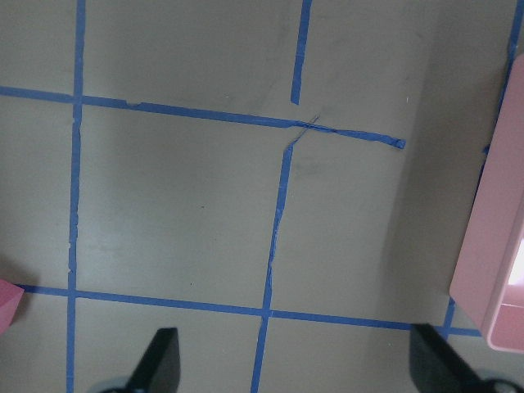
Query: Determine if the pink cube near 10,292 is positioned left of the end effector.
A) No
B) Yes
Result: B)
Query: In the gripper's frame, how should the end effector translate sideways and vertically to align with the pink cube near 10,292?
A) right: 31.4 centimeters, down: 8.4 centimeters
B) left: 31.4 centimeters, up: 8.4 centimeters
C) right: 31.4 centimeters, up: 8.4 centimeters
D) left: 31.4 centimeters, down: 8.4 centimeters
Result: D)
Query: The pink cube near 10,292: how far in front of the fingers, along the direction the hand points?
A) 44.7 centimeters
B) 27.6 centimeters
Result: B)
